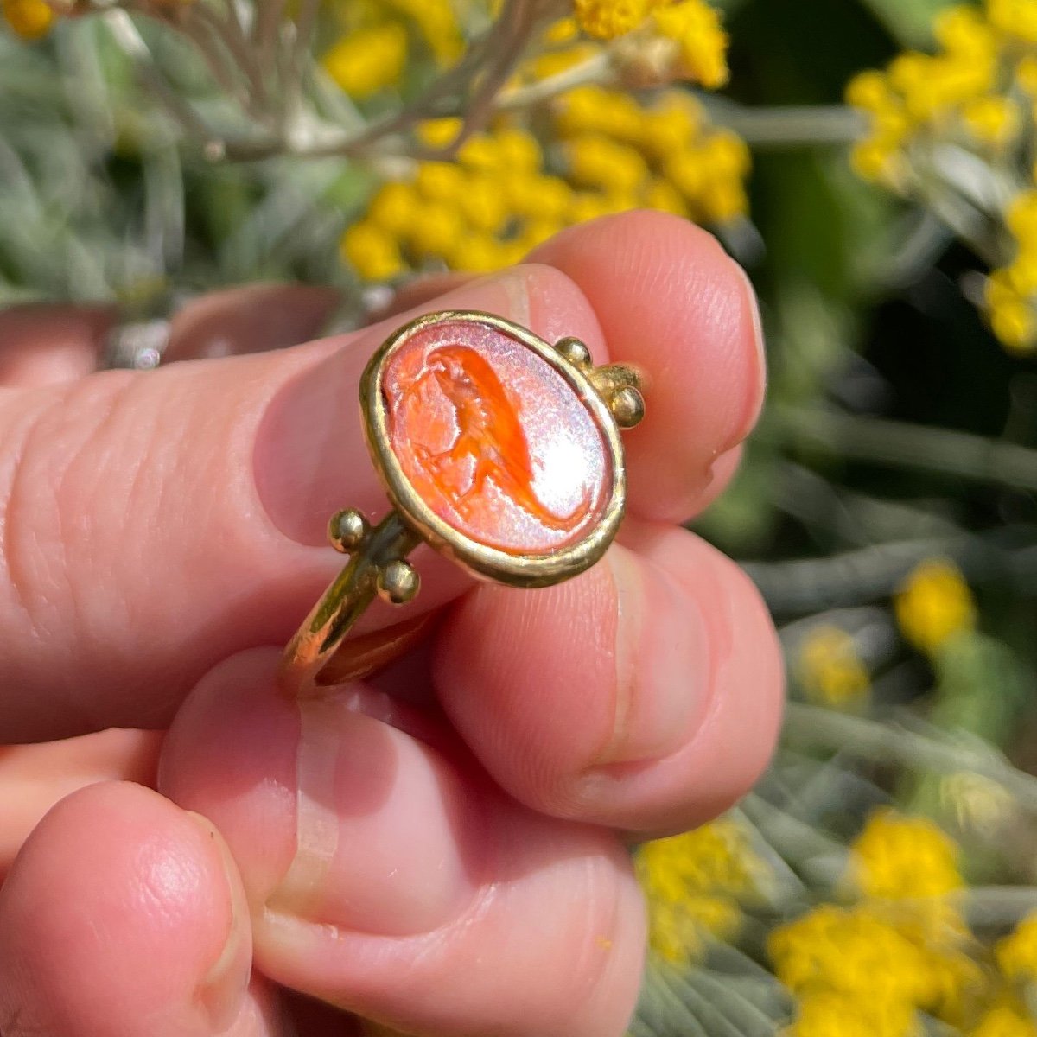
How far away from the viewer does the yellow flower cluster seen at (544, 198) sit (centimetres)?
11.3 cm

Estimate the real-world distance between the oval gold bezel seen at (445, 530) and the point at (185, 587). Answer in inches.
0.6 in

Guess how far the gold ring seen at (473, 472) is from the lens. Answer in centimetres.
7.2 cm

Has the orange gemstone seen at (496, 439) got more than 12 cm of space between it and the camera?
No

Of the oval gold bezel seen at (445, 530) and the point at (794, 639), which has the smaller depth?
The oval gold bezel seen at (445, 530)

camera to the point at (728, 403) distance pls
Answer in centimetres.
8.4 cm

